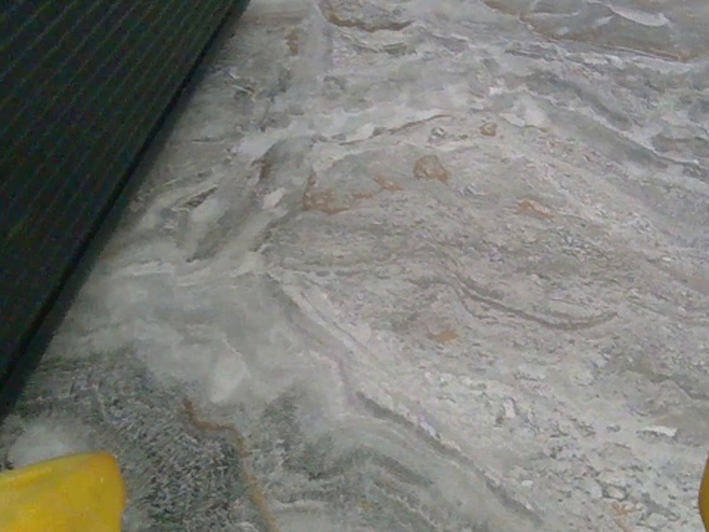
(1) Is point (546, 463) nearer the camera than point (201, 195), or is it the reverse?
Solution: Point (546, 463).
(2) the depth at point (500, 143)?
Solution: 0.231 metres.
(3) I need to know which of point (329, 273) and point (457, 27) is farther from the camera.
Solution: Point (457, 27).
(4) What's the spatial distance between point (329, 273) and point (500, 143)?
Solution: 0.091 metres.
(5) How far off is point (201, 195) from point (457, 27)?
Solution: 0.157 metres.
(6) Depth to point (68, 472), please.
Solution: 0.085 metres.
(7) what depth is point (469, 323) at
Solution: 0.180 metres.
